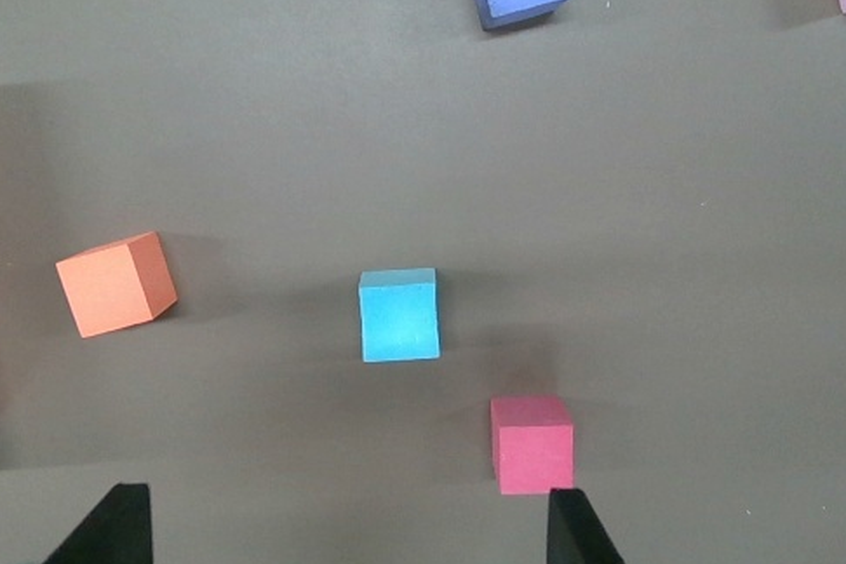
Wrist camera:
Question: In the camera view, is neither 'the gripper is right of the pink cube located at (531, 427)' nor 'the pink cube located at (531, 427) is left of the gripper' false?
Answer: no

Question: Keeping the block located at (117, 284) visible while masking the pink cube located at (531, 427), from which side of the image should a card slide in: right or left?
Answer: right

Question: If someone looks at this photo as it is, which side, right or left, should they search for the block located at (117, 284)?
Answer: left

